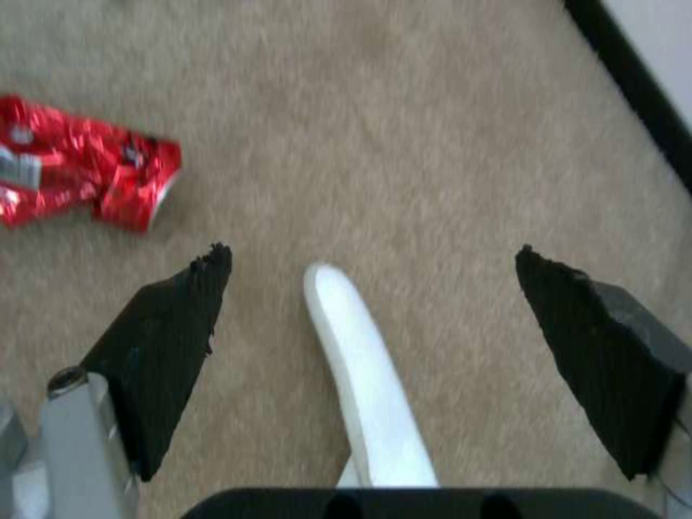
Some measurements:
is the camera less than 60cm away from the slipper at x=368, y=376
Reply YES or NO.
YES.

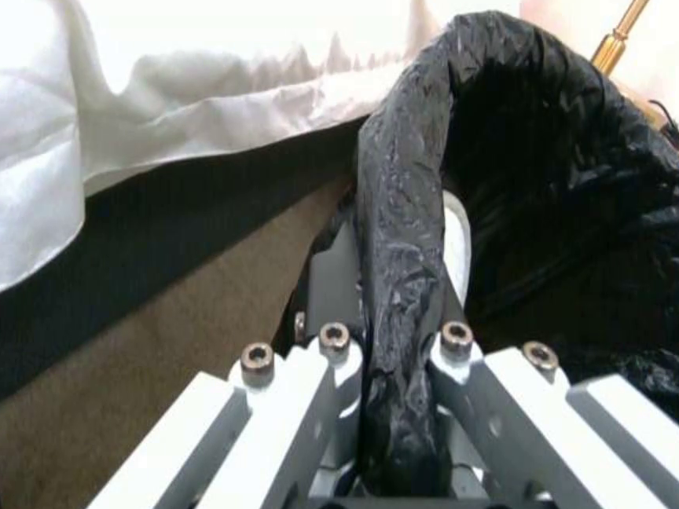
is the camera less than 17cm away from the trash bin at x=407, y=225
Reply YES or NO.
YES.

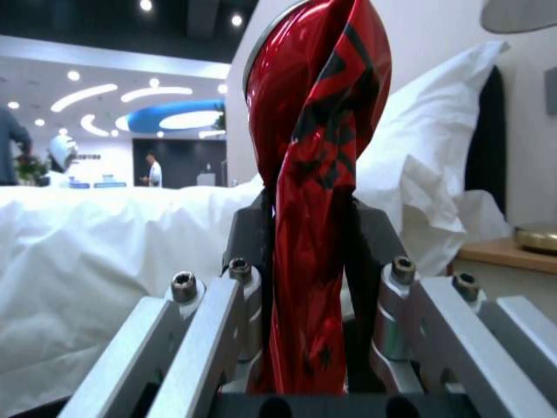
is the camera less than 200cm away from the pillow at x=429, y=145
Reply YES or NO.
YES.

